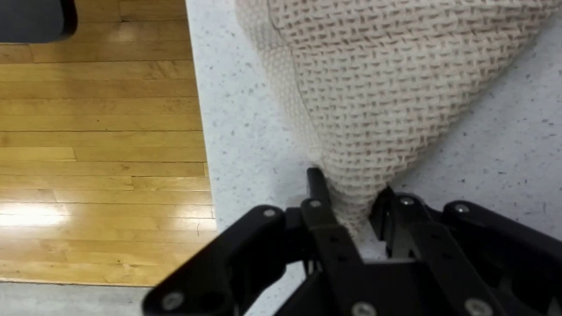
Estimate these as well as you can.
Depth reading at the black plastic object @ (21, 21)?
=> 22.9 cm
